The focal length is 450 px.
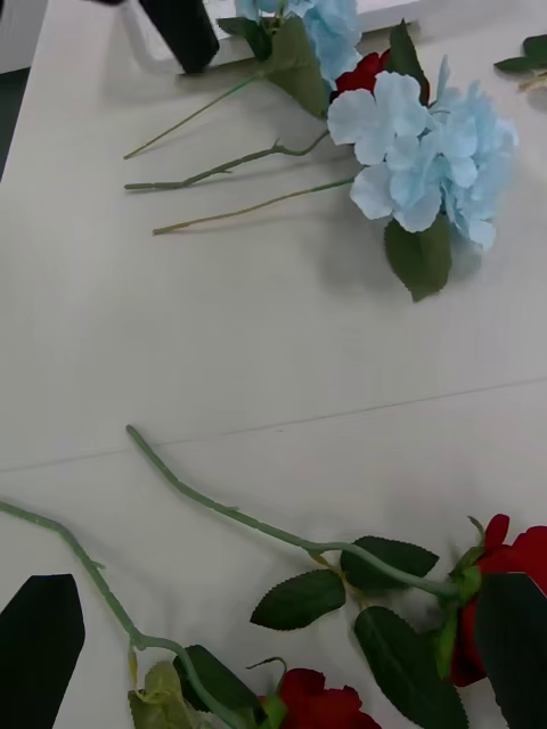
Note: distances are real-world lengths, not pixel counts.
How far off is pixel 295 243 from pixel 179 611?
0.300m

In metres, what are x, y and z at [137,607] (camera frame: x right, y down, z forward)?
(-0.082, 0.153, 0.281)

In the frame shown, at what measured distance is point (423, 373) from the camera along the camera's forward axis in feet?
1.056

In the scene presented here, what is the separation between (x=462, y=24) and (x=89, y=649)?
0.707 metres

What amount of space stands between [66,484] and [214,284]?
0.200 metres

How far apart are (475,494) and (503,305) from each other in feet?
0.482

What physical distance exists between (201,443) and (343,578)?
131 millimetres

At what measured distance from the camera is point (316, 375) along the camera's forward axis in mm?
335

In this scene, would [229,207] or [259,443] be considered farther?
[229,207]

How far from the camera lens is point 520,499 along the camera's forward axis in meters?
0.273

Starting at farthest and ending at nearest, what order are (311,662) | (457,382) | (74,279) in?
(74,279), (457,382), (311,662)

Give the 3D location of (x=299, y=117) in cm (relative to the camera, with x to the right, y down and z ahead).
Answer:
(3.4, -27.0, 48.3)

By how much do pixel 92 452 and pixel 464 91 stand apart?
1.638ft

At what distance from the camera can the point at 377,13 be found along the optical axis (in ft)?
1.608

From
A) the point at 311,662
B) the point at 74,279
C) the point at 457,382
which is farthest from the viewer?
the point at 74,279

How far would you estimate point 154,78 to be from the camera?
0.573m

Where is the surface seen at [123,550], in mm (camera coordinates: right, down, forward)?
(-97, 124, 299)

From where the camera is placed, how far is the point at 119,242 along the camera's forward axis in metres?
0.439

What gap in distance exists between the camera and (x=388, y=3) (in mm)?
501

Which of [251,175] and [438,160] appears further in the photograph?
[251,175]

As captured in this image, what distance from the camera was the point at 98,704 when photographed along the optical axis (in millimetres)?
260

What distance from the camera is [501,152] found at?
324 mm

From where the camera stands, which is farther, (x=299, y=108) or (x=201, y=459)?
(x=299, y=108)
